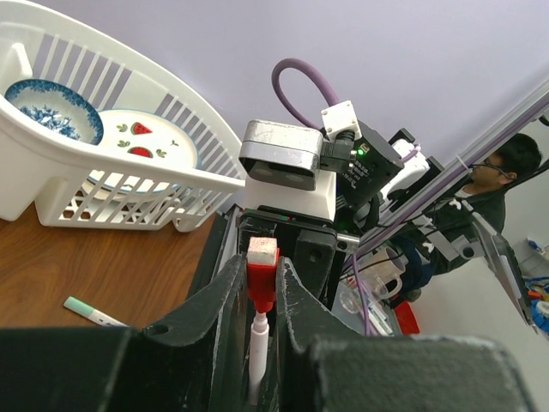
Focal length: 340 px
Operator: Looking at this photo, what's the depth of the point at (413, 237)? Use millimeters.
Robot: Somewhere near 1405 mm.
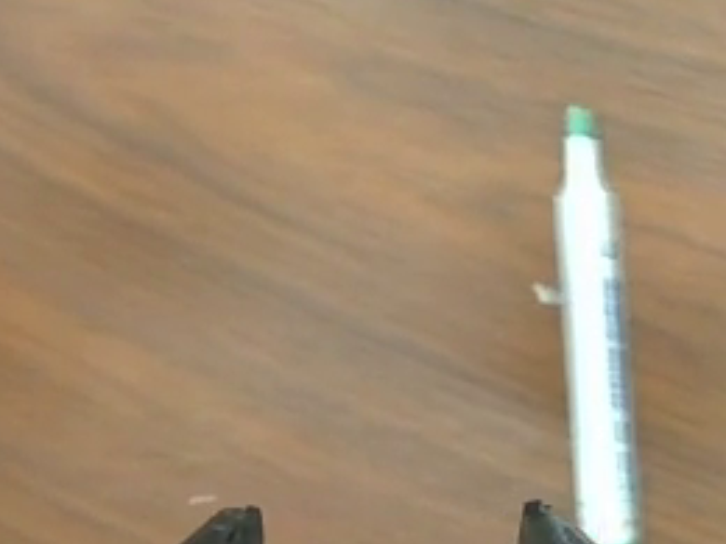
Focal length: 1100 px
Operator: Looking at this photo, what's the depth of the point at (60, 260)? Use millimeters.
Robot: Somewhere near 310 mm.
